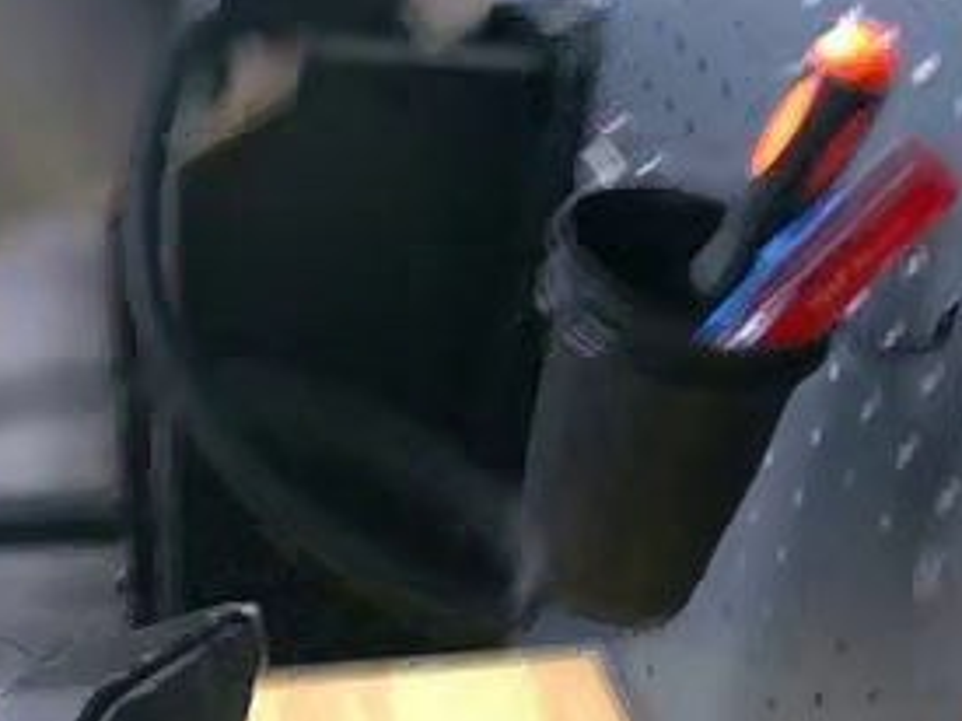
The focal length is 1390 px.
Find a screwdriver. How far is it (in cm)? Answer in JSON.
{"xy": [816, 131], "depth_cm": 35.0}
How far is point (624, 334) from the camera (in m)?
0.360
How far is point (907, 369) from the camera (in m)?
0.391
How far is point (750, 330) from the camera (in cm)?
36.5
